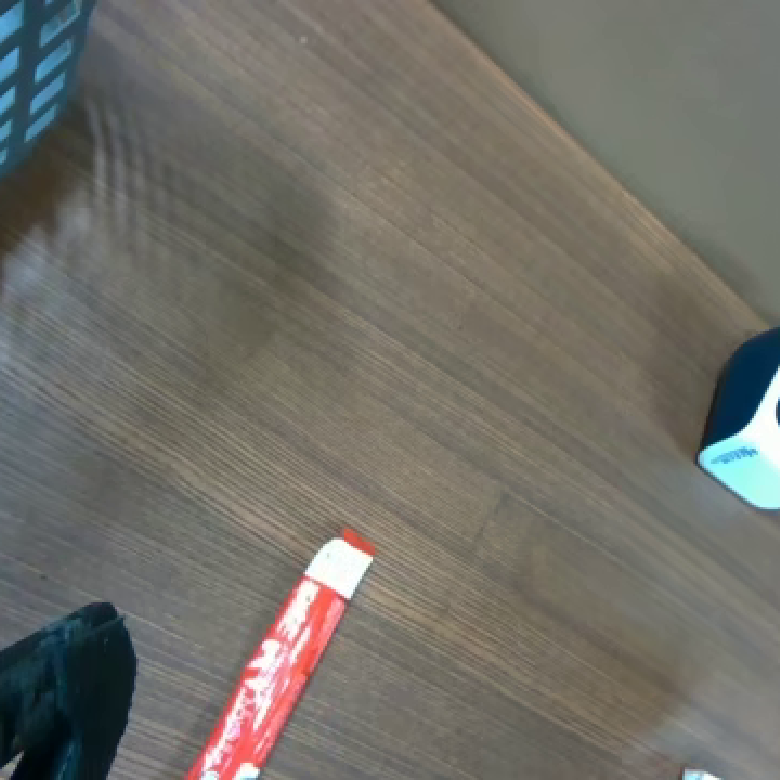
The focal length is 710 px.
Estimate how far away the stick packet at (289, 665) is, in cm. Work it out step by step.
Real size ≈ 2.9 cm
Edge pixels: (255, 647), (309, 676)
Size in the image = √((309 - 255)² + (676 - 647)²) = 61 px
Distance from the camera = focal length · real size / size in the image = 710 · 2.9 / 61 = 33.8 cm
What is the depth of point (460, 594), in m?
0.396
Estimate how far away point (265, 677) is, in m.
0.327
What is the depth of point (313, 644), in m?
0.343
